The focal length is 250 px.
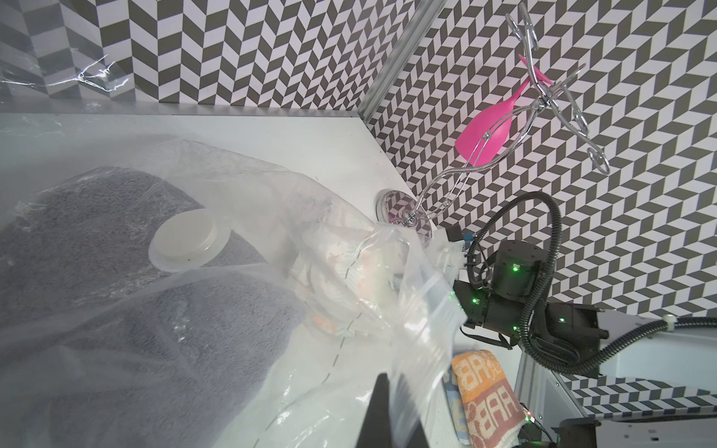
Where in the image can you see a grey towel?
(115, 310)

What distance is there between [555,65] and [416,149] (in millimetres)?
315

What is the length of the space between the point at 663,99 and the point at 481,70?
11.94 inches

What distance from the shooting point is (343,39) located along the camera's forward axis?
1.601 feet

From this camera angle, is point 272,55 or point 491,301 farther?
point 272,55

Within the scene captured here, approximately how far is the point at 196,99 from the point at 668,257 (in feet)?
2.905

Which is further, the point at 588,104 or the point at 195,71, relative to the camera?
the point at 588,104

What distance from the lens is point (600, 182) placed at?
501 mm

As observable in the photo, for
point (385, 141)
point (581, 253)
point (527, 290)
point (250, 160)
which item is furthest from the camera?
point (385, 141)

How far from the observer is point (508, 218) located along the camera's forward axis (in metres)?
0.626

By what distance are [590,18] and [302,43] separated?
49.6cm

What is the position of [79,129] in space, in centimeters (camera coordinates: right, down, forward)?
(-35.2, -11.8, 30.0)

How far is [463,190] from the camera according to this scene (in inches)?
26.08

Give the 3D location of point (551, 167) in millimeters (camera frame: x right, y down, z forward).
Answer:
(381, -135, 538)

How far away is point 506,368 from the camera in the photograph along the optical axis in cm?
56.2

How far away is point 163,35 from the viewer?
1.002ft

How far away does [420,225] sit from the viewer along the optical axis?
574 mm

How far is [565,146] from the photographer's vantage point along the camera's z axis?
0.513 metres
